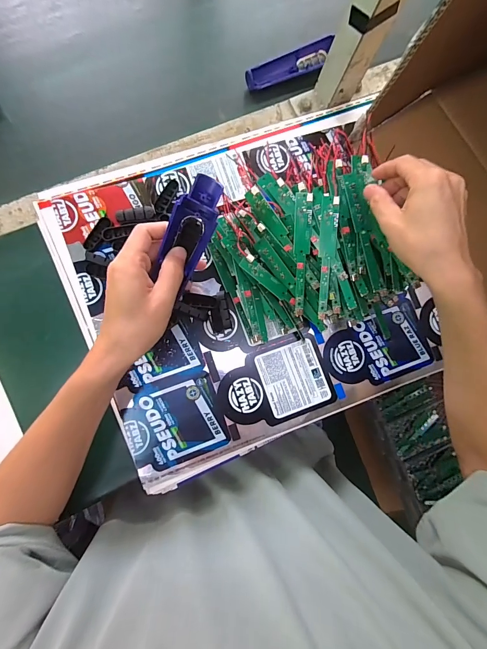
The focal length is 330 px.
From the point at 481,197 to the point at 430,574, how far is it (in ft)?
1.708

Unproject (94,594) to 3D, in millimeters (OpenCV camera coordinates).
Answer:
(-130, 236, 284)

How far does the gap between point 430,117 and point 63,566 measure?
75.0cm

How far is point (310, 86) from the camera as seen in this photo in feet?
1.542

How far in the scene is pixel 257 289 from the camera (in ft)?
1.346

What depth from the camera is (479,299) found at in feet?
0.939

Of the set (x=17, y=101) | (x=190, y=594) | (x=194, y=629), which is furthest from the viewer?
(x=17, y=101)

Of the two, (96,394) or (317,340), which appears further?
(317,340)

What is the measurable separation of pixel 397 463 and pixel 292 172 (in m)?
0.712

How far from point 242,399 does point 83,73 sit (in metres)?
0.507

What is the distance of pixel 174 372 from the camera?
0.407 meters

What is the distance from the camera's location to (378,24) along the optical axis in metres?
0.356

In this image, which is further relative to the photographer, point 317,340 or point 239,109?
point 239,109

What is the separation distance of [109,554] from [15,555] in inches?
3.59

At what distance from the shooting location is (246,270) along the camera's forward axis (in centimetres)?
39.2

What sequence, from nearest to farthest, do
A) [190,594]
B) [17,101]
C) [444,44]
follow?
[190,594] < [444,44] < [17,101]

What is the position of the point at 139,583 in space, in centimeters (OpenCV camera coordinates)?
(-9.2, 23.1, 29.0)

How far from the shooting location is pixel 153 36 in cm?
47.4

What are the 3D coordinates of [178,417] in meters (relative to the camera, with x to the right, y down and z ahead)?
(-0.079, 0.114, 0.398)

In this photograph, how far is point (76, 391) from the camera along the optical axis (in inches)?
11.55

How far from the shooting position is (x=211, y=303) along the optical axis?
40.2 cm

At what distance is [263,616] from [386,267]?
0.376 m
